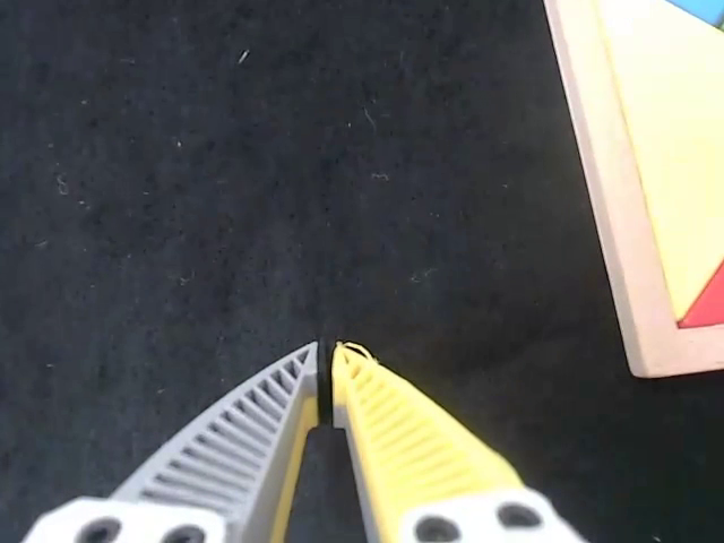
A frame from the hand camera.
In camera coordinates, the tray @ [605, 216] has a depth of 13.0 cm.
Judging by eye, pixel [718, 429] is 12.6 cm from the camera.
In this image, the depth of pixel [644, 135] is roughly 13.1 cm.
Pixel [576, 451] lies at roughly 12.9 cm from the camera.
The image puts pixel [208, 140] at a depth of 14.6 cm.
